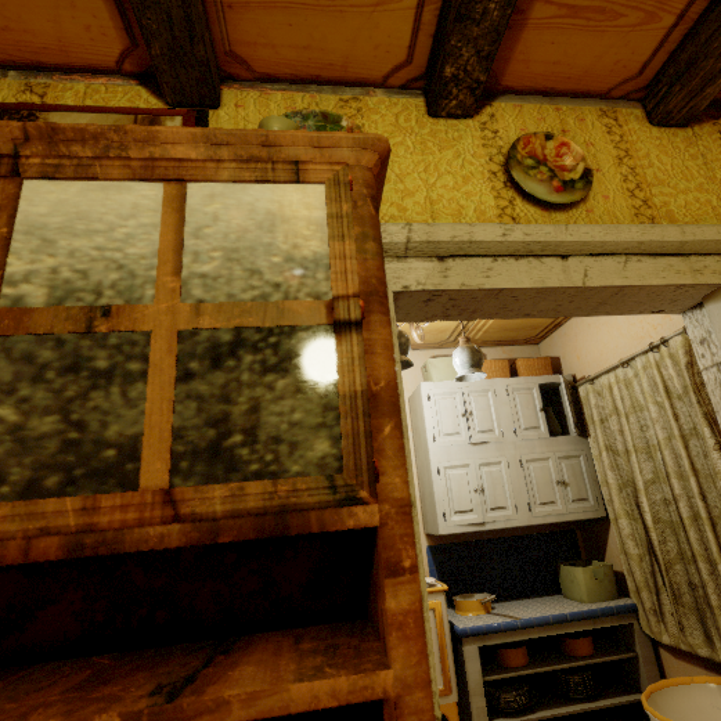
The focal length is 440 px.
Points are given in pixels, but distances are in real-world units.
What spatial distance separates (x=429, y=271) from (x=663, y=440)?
221 cm

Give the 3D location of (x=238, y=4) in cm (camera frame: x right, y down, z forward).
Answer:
(-34, -100, 126)

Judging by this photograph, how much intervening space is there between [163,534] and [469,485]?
9.52 feet

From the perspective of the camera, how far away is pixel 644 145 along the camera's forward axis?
5.11ft

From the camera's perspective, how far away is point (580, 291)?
1322 mm

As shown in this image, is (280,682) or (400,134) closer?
(280,682)

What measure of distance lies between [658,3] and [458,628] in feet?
10.3

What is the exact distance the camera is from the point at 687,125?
5.25 feet

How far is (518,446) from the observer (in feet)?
11.0

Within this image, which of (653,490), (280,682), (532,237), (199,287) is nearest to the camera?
(280,682)

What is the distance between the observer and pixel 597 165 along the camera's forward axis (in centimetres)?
150

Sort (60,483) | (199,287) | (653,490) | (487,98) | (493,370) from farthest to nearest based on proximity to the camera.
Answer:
(493,370)
(653,490)
(487,98)
(199,287)
(60,483)

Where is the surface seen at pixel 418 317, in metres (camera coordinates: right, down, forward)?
(0.19, -0.14, 1.42)

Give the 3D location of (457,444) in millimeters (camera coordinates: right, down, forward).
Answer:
(740, 636, 3315)

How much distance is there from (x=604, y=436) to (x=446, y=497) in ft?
4.00

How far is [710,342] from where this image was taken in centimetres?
144

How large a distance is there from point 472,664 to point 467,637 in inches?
6.4

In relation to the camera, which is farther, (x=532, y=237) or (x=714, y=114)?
(x=714, y=114)

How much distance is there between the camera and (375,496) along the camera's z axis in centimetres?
63

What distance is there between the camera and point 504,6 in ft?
3.86

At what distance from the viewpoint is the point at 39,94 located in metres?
1.39

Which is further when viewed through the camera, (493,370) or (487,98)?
(493,370)

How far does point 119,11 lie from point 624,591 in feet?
13.6
